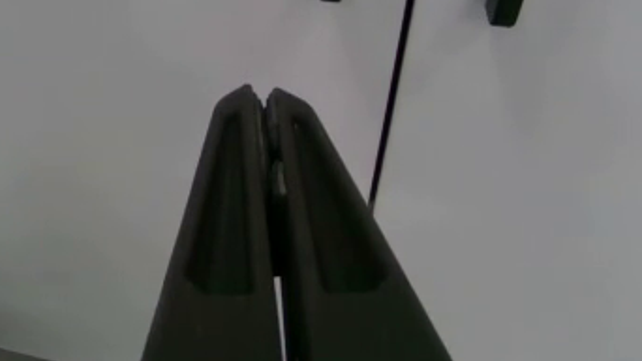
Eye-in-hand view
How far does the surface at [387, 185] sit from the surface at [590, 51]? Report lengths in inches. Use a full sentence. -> The real-world distance between the surface at [590, 51] and the surface at [387, 185] is approximately 5.0 inches.
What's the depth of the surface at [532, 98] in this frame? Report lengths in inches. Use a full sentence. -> Judging by eye, the surface at [532, 98] is 12.2 inches from the camera.
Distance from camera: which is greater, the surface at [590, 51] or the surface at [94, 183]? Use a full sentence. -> In terms of distance to the camera, between the surface at [590, 51] and the surface at [94, 183] the larger belongs to the surface at [94, 183].
